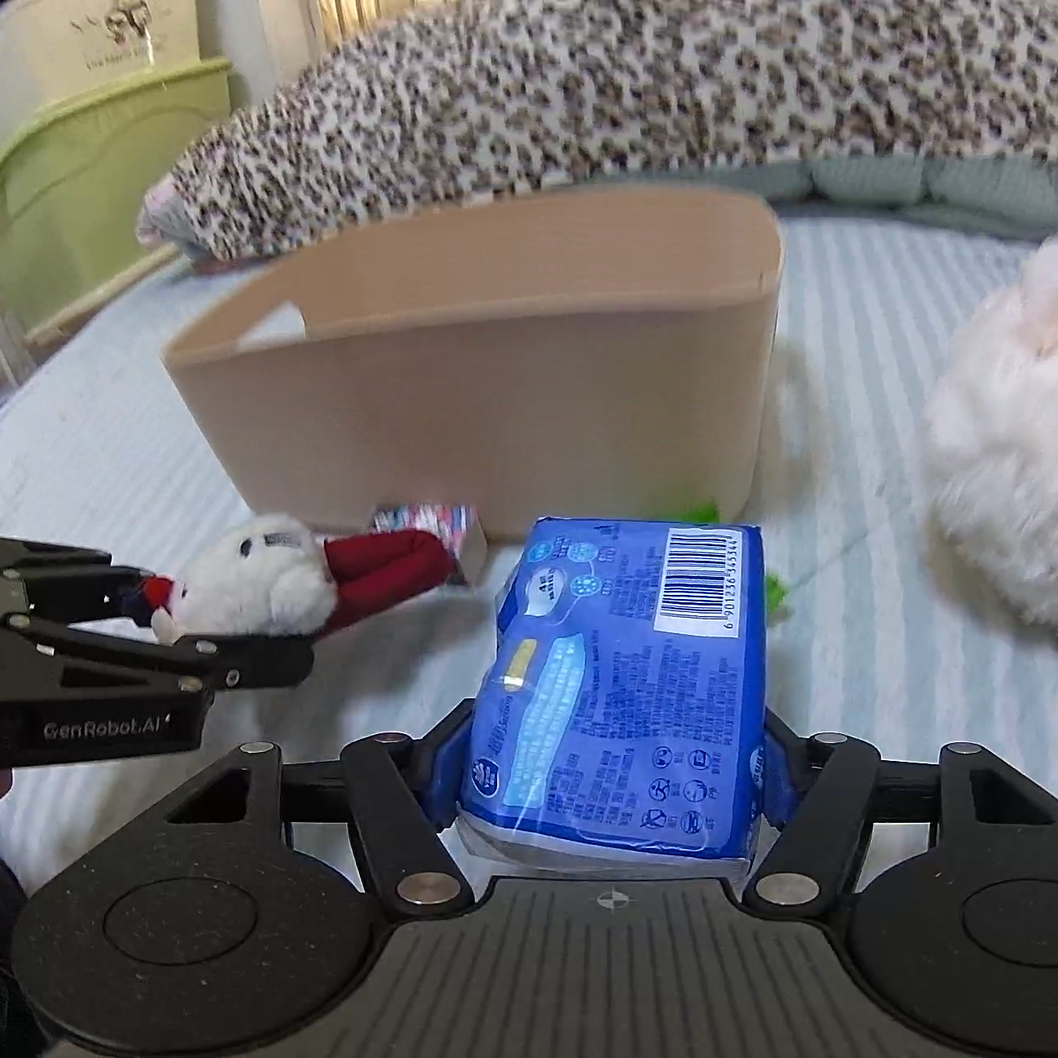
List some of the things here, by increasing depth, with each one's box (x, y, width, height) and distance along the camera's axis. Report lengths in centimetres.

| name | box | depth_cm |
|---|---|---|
| beige storage box | [164, 186, 618, 354] | 18.7 |
| small colorful box | [372, 504, 115, 82] | 24.6 |

